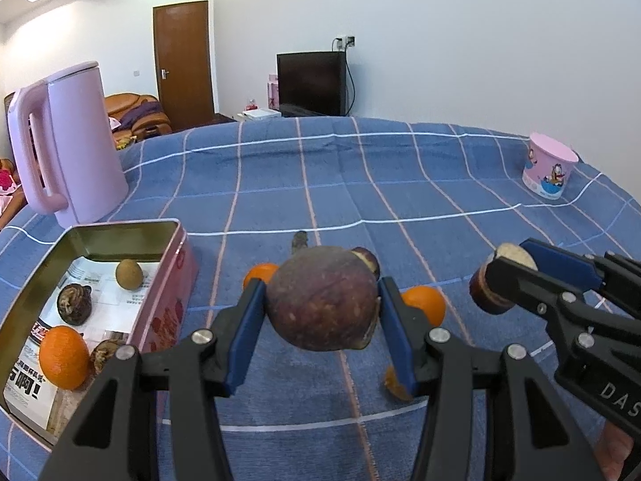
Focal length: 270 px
[request] If the round dark purple fruit at (323, 300) slides right in the image, does the sideways gap between it and the green-brown fruit at (128, 273) get smaller?
[reply] No
[request] Which way in the image should the round dark purple fruit at (323, 300) be dragged so it ends up nearer the green-brown fruit at (128, 273), left or right?
[reply] Left
